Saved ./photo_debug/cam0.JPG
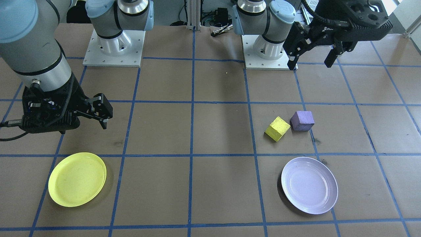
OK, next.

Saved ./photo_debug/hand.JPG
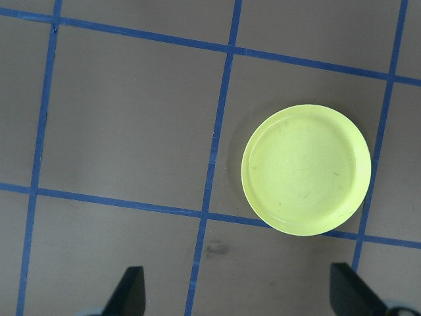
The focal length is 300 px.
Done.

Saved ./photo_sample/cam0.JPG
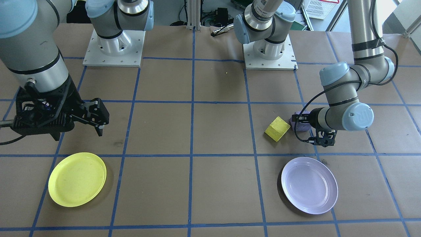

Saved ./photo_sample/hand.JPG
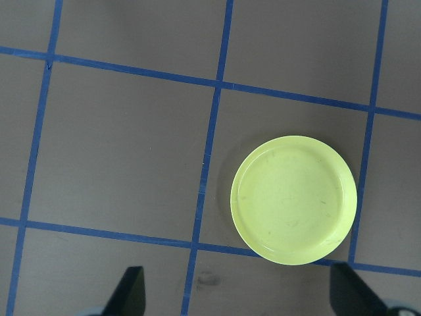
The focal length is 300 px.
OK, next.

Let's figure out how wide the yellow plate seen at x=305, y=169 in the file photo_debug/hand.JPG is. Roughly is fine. about 19 cm
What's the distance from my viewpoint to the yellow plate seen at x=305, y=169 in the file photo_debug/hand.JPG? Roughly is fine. about 44 cm
